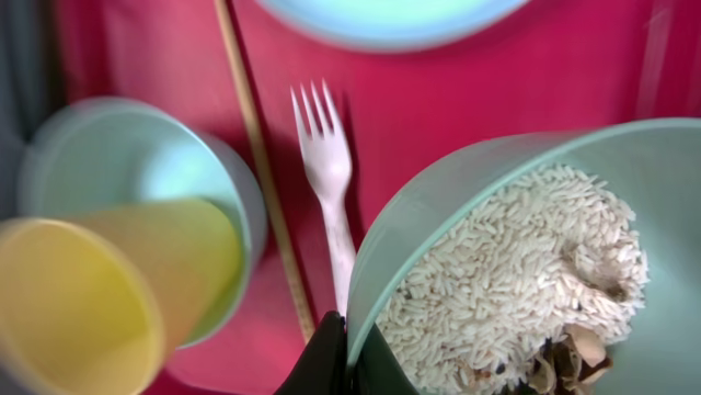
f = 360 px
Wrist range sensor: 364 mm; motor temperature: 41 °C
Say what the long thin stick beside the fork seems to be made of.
It seems to be made of wood or bamboo.
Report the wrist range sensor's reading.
The wrist range sensor reads 364 mm.
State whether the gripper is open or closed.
Closed on a rim
How much farther off is the surface at (183, 364) than the mint bowl at (657, 328), in inches? Roughly is fine. Spell it out.
five inches
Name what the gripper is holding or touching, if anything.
The rim of a pale green bowl
